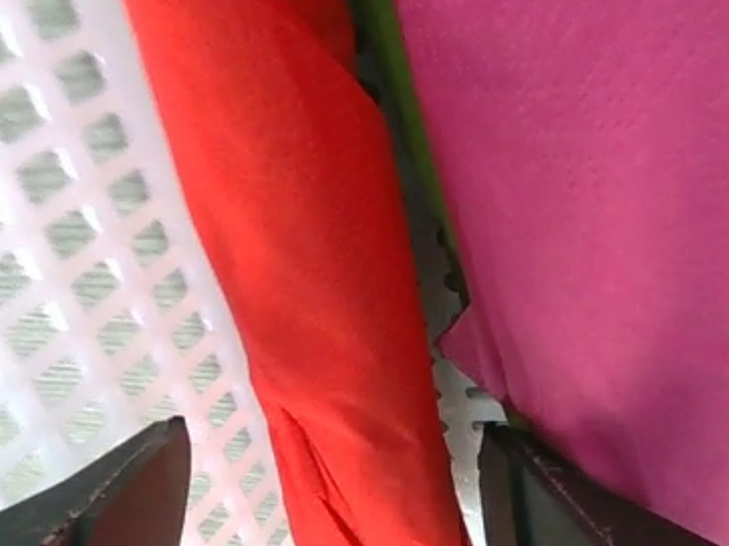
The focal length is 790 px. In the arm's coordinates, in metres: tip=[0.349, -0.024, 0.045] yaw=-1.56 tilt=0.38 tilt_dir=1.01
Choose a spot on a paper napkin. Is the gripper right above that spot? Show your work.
Paper napkin: at (307, 268)
Spot straight below the gripper: (334, 440)
Gap right in the picture ≈ 0.001 m
Gap up in the picture ≈ 0.046 m
Picture right, in the arm's axes = (cos(yaw), sin(yaw)) = (cos(-1.56), sin(-1.56)) = (0.011, -1.000)
Picture up, in the arm's axes = (-sin(yaw), cos(yaw)) = (1.000, 0.011)
Move = gap right * picture right + gap up * picture up = 0.001 * (0.011, -1.000) + 0.046 * (1.000, 0.011) = (0.046, 0.000) m
Target = tip + move = (0.349, -0.024) + (0.046, 0.000) = (0.395, -0.024) m
Distance to move = sqrt(0.046^2 + 0.000^2) = 0.046 m
Lined up (within 0.02 m)? 0.046 >= 0.02, so no
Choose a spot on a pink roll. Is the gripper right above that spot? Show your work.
Pink roll: at (629, 164)
Spot straight below the gripper: (334, 440)
Gap right in the picture ≈ 0.040 m
Gap up in the picture ≈ 0.065 m
Picture right, in the arm's axes = (cos(yaw), sin(yaw)) = (cos(-1.56), sin(-1.56)) = (0.011, -1.000)
Picture up, in the arm's axes = (-sin(yaw), cos(yaw)) = (1.000, 0.011)
Move = gap right * picture right + gap up * picture up = 0.040 * (0.011, -1.000) + 0.065 * (1.000, 0.011) = (0.065, -0.039) m
Target = tip + move = (0.349, -0.024) + (0.065, -0.039) = (0.414, -0.063) m
Distance to move = sqrt(0.065^2 + (-0.039)^2) = 0.076 m
Lined up (within 0.02 m)? 0.076 >= 0.02, so no
